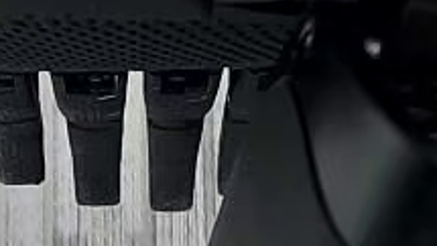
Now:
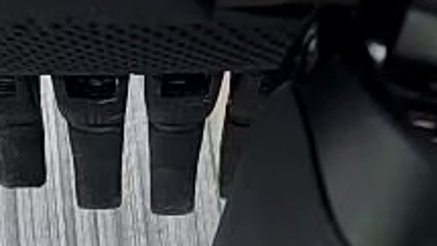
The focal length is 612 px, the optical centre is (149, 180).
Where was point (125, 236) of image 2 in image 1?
hidden
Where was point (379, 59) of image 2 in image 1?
on the gripper
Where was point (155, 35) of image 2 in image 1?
on the gripper
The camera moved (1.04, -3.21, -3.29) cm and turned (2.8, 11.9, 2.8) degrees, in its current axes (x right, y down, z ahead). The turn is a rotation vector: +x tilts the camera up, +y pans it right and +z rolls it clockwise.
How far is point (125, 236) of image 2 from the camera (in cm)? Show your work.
Same point in image 1: hidden, so can't triangulate
Depth ~ 56.0 cm
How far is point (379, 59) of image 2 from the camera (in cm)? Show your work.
Same point in image 1: it moves with the camera, so can't triangulate
Depth ~ 6.1 cm
